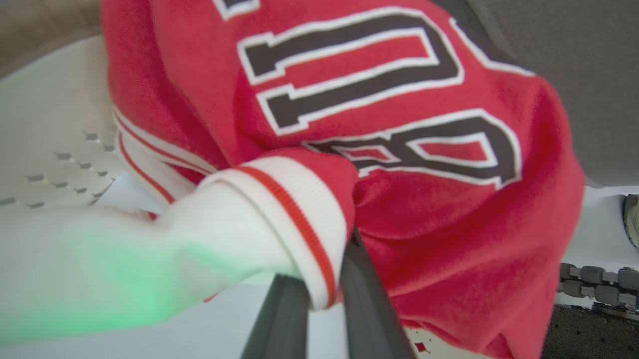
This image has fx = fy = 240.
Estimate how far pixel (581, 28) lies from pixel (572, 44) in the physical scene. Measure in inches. 0.5 inches
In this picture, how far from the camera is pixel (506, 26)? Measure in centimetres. 17.9 centimetres
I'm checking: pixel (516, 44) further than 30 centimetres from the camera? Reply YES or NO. NO
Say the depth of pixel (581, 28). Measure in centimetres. 15.3 centimetres
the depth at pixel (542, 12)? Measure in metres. 0.159 metres
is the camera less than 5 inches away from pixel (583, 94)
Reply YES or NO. NO
